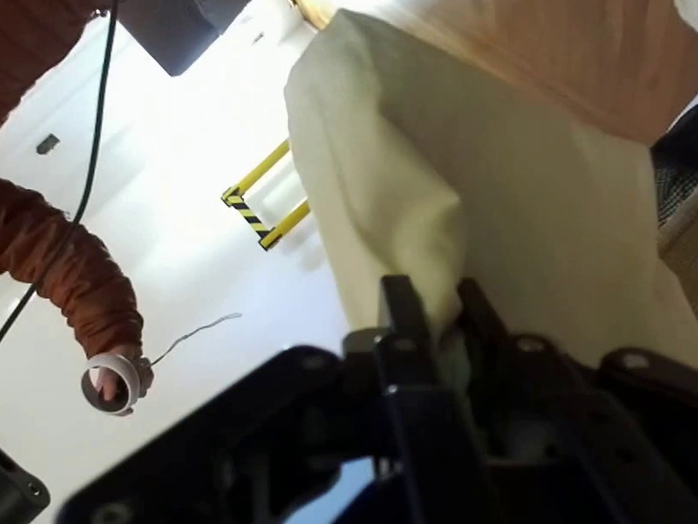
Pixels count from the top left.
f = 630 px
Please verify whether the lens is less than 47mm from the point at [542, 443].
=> no
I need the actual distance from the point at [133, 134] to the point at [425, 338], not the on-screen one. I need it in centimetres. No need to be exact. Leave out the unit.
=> 275
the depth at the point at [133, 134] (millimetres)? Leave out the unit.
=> 2650
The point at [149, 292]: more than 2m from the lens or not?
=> yes
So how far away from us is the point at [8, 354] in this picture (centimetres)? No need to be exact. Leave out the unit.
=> 242
